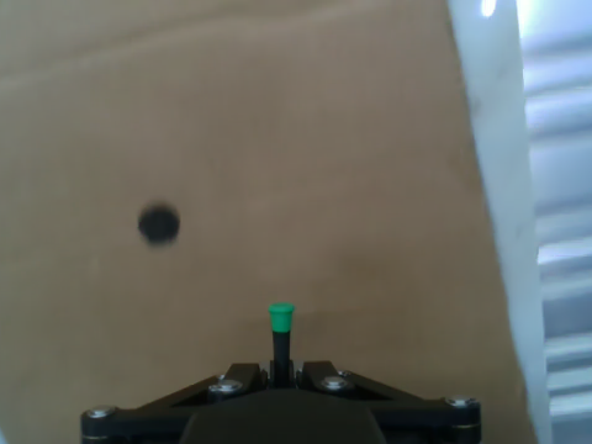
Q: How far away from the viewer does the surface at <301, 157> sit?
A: 10.4 inches
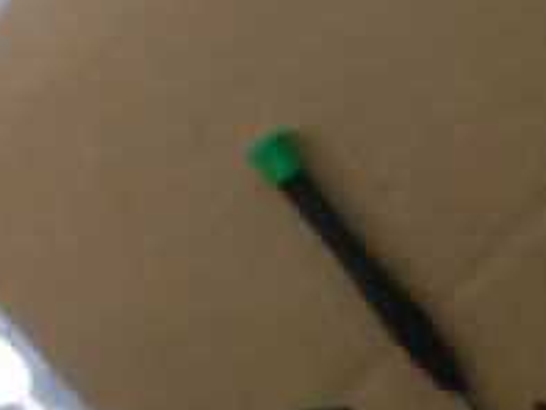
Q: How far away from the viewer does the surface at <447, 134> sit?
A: 13.1 inches
